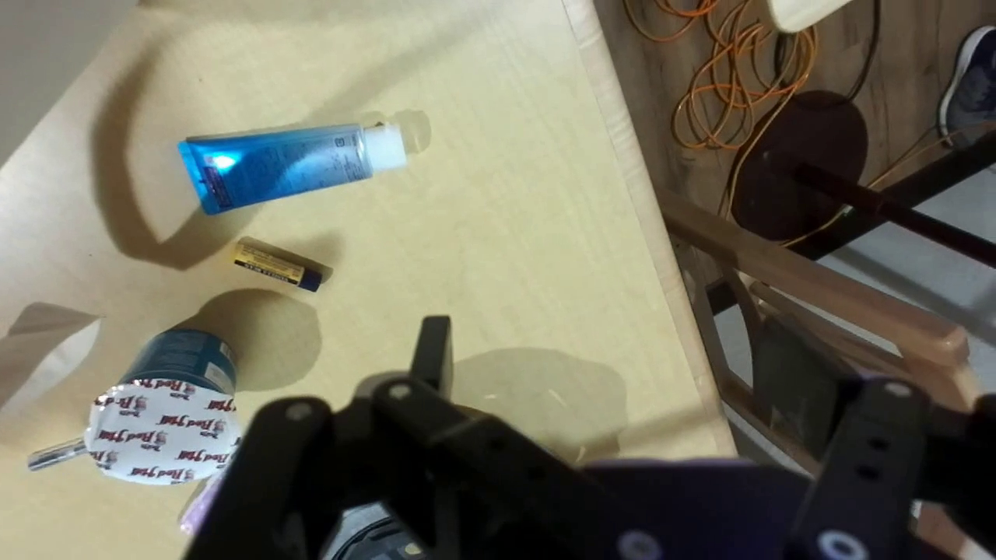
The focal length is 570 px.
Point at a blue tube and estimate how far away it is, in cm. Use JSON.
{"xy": [272, 167], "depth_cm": 39.1}
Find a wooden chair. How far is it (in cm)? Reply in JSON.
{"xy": [817, 272], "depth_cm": 66.8}
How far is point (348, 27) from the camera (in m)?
0.380
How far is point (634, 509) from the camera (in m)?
0.076
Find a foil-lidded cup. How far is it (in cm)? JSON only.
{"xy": [163, 432], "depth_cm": 39.1}
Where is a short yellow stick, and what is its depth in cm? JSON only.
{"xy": [268, 264], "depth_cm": 42.7}
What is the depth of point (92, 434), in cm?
37.7
